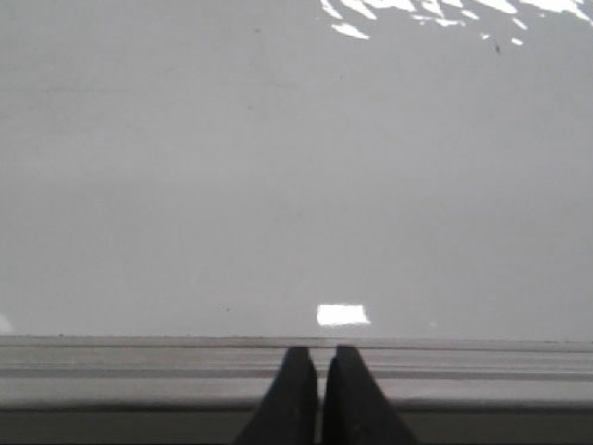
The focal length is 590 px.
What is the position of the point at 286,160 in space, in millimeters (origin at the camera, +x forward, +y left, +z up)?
(191, 3, 20)

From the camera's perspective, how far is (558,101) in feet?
0.64

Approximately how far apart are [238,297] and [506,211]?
91mm

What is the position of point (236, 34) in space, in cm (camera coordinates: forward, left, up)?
(19.3, 2.0, 6.1)

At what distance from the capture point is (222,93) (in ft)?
0.63

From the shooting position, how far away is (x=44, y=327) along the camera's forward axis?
0.599 feet

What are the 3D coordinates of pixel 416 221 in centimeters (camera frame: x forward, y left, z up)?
(19.0, -3.9, 0.0)

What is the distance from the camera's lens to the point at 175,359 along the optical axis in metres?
0.18

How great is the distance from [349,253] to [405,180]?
30mm

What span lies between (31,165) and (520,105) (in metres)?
0.16

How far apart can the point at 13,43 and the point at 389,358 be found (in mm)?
154

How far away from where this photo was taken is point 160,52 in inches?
7.58

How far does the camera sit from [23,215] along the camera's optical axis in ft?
0.61

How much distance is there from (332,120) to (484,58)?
56 mm

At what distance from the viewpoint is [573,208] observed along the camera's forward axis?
0.629 ft

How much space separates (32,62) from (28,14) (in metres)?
0.01

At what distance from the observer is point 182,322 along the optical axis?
18.5 centimetres

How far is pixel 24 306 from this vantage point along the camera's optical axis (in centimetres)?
18.4
